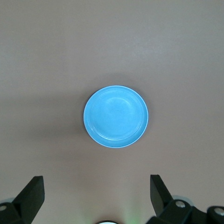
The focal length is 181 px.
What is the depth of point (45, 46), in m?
0.526
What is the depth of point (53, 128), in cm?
58.6
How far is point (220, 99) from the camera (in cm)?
55.7
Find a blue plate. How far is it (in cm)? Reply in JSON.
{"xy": [116, 116], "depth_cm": 56.9}
